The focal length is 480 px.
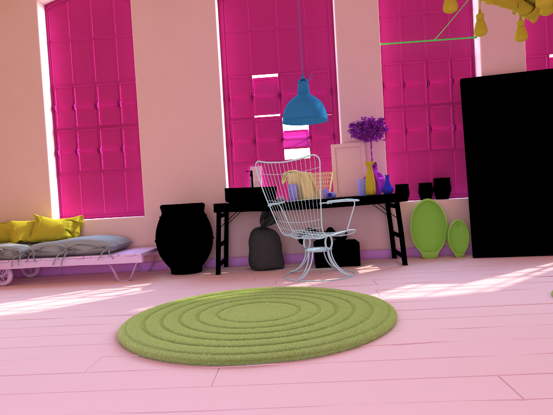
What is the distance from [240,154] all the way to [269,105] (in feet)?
2.45

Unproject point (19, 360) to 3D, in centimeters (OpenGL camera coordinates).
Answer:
(-148, -85, -275)

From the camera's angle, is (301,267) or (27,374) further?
(301,267)

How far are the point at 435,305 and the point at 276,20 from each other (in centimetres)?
439

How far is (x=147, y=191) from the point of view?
20.4 feet

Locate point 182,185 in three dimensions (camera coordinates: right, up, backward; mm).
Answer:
(-1217, 361, -6187)

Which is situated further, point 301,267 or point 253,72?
point 253,72

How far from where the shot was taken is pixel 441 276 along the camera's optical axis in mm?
4588

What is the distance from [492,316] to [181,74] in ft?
15.4

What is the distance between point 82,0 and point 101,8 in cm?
28

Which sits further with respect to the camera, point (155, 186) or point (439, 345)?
point (155, 186)

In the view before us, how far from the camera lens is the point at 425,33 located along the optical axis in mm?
6185

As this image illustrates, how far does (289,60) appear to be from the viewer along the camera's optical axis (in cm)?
629

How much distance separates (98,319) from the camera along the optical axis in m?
3.65

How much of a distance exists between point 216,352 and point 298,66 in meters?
4.64

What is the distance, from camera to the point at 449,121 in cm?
621

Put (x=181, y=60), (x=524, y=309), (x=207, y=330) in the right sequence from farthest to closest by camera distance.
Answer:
1. (x=181, y=60)
2. (x=524, y=309)
3. (x=207, y=330)

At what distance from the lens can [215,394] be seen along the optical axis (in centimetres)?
211

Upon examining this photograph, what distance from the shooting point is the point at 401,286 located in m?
4.26

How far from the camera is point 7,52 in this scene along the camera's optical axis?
623 cm

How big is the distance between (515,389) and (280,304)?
1.85m

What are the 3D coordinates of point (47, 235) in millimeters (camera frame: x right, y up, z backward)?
(-2789, -272, -5840)

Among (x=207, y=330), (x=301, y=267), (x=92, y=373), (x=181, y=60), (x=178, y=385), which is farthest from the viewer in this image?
(x=181, y=60)
